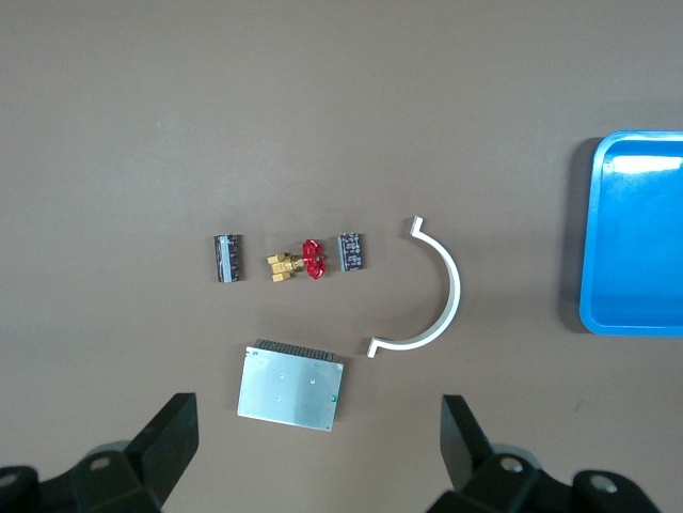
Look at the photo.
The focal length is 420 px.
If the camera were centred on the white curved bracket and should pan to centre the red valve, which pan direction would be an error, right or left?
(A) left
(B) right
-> (B) right
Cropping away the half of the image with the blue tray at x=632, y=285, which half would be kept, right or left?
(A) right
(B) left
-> (B) left
